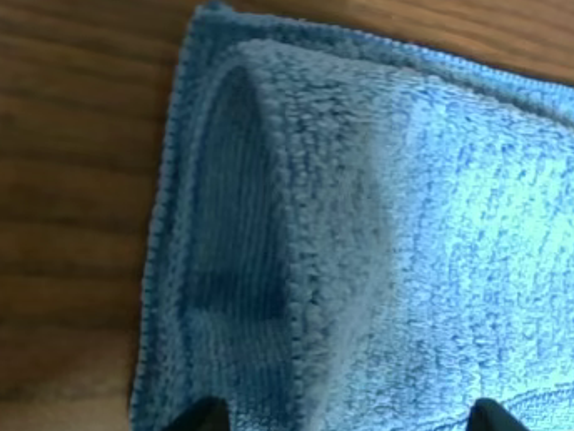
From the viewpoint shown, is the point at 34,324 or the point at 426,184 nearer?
the point at 34,324

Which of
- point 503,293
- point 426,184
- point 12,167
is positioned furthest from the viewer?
point 503,293

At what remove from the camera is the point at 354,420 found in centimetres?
13.3

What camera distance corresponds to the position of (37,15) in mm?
111

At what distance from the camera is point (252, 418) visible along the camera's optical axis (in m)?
0.117

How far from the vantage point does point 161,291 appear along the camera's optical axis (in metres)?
0.118

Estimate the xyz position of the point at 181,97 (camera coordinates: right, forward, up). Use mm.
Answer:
(-22, 120, 25)

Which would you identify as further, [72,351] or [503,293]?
[503,293]

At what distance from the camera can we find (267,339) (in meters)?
0.118

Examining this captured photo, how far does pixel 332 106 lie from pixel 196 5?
0.132 ft

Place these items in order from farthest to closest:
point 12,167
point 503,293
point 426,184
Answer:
point 503,293, point 426,184, point 12,167

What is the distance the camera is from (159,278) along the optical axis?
4.66 inches

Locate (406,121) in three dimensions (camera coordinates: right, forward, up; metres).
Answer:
(0.029, 0.127, 0.022)

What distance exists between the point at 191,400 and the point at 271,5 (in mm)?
92

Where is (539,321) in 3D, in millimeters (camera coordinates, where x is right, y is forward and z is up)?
(81, 165, -34)

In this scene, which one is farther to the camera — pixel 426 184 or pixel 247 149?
pixel 426 184

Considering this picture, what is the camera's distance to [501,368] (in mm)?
157

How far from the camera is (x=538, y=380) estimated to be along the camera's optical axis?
0.165 m

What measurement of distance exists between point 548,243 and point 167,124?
0.392 feet

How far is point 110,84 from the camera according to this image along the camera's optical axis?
4.58 inches

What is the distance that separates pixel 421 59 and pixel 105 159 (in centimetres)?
8.5

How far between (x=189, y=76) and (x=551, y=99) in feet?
0.383

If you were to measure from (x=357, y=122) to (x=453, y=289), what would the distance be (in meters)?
0.060
